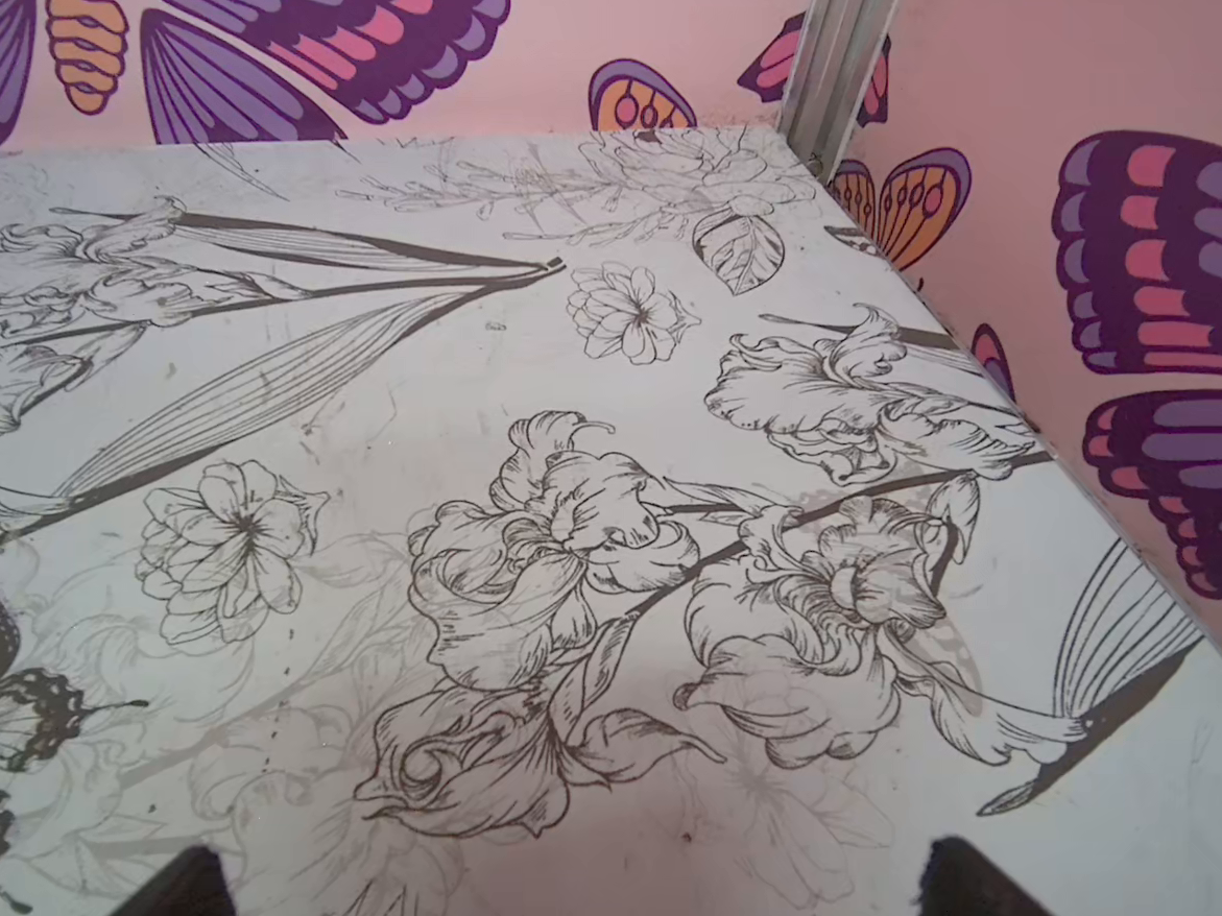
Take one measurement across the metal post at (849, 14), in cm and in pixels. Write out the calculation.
Physical size ≈ 4.7 cm
Opposite edges: (811, 1), (888, 29)
Size in the image = √((888 - 811)² + (29 - 1)²) = 82 px
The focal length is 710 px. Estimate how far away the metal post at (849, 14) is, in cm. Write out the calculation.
Distance = focal length · physical size / size in the image = 710 · 4.7 / 82 = 40.7 cm
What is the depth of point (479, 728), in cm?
18.9
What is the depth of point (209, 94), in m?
0.380
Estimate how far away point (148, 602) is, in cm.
20.3
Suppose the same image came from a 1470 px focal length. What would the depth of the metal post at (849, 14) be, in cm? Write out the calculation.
Distance = focal length · physical size / size in the image = 1470 · 4.7 / 82 = 84.3 cm
